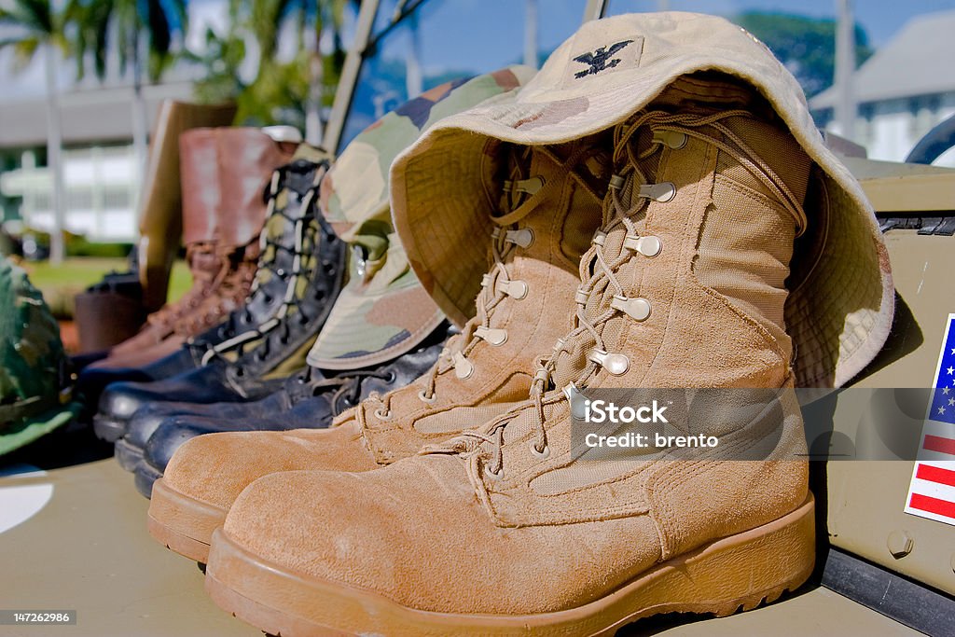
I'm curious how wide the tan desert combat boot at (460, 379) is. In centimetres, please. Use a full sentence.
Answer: A gripper closing on the tan desert combat boot at (460, 379) needs an opening of about 9.8 centimeters.
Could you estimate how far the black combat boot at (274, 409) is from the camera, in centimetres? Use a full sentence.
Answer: From the lens, the black combat boot at (274, 409) is about 87.3 centimeters away.
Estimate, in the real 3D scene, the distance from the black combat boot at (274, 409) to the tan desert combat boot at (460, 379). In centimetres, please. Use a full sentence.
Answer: The segment joining the black combat boot at (274, 409) and the tan desert combat boot at (460, 379) has a length of 20.9 centimeters.
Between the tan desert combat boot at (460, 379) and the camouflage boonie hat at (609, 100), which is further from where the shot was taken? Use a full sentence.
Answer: Comparing the tan desert combat boot at (460, 379) and the camouflage boonie hat at (609, 100), the more distant object is the tan desert combat boot.
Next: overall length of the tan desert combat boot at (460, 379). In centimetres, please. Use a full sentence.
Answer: The physical length of the tan desert combat boot at (460, 379) comes to roughly 31.6 centimeters.
